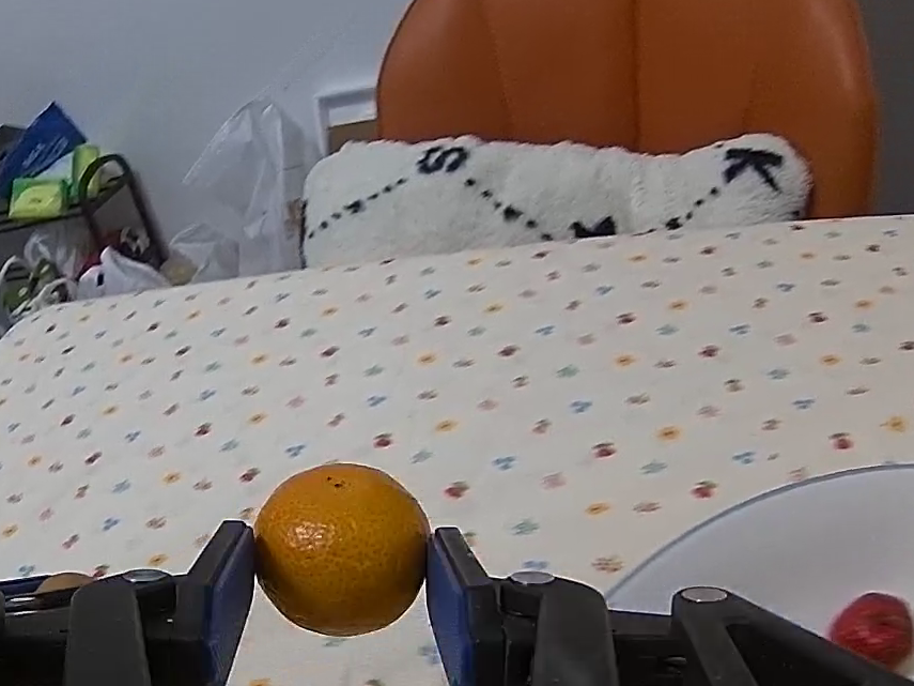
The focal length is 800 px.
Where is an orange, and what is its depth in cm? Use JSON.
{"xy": [342, 539], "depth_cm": 13.4}
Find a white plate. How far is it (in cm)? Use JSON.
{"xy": [907, 530], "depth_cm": 17.6}
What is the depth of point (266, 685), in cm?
23.4
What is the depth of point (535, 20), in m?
0.688
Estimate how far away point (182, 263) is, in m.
1.736
